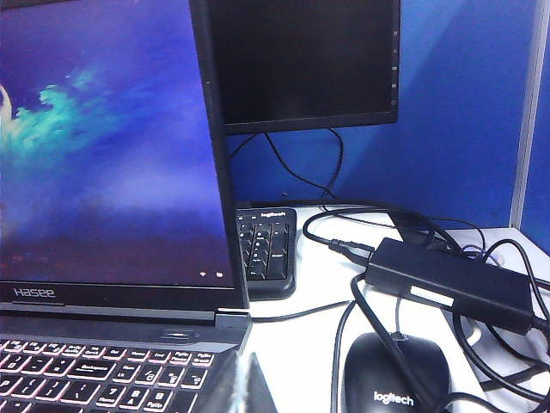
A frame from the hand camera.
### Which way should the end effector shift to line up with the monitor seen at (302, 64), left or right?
My answer: right.

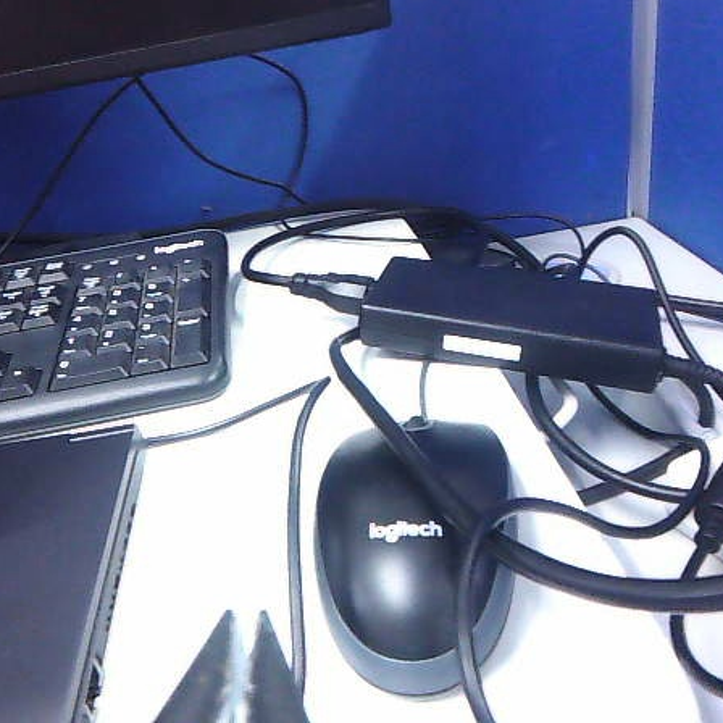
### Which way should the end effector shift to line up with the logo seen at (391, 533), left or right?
My answer: right.

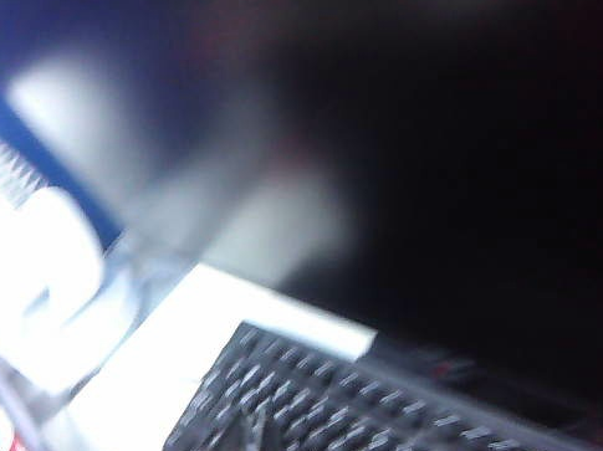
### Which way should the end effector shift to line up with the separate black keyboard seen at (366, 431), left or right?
My answer: right.

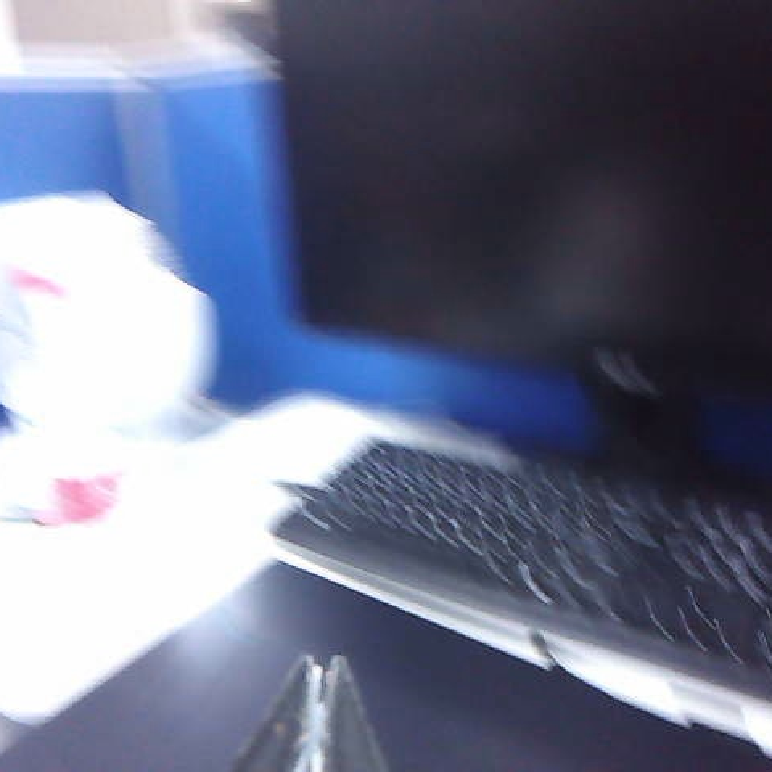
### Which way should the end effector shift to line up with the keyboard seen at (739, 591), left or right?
My answer: right.

